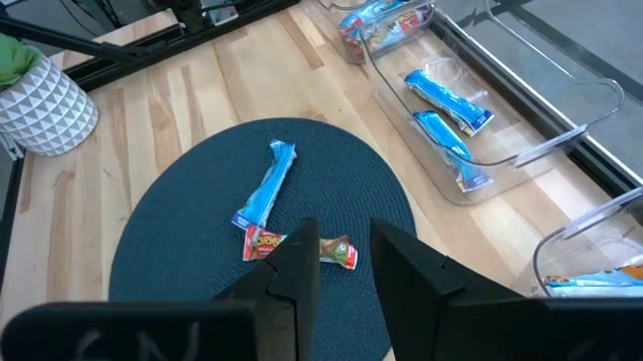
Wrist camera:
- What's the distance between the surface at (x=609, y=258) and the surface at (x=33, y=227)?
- Roughly 28.5 inches.
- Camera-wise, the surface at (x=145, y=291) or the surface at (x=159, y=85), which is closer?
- Should be the surface at (x=145, y=291).
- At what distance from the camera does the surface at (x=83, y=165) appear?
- Its depth is about 20.7 inches.
